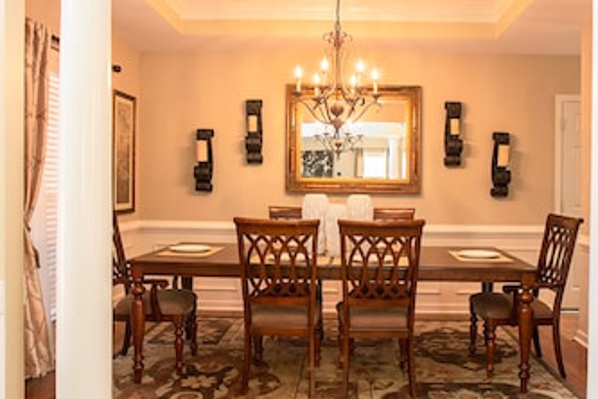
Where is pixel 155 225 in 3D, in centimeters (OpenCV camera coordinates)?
(-132, 24, 543)

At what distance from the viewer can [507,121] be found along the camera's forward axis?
5139 mm

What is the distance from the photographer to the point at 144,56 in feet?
17.9

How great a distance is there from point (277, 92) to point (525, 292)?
3002 millimetres

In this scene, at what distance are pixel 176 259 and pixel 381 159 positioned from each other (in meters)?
2.38

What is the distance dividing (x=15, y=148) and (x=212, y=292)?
3205 mm

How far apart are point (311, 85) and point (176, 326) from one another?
2473mm

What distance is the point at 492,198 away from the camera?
514 cm

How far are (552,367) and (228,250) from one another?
2.30 m

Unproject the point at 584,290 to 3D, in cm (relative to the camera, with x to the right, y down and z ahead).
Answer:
(220, 70, 418)

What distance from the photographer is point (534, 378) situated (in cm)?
343

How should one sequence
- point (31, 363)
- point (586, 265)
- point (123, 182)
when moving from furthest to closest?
point (123, 182) > point (586, 265) > point (31, 363)

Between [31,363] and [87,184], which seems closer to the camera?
[87,184]

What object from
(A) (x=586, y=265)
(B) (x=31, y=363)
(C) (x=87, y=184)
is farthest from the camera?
(A) (x=586, y=265)

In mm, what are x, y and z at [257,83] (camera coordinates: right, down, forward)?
(-369, -1081, 5338)

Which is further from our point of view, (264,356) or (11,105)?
(264,356)

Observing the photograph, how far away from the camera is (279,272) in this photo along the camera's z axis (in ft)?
10.6

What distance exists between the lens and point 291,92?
5.27 m

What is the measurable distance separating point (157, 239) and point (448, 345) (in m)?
2.86

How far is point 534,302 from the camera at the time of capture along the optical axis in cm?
352

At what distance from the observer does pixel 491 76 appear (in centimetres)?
515

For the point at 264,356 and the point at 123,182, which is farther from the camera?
the point at 123,182

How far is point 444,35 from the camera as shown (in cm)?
478
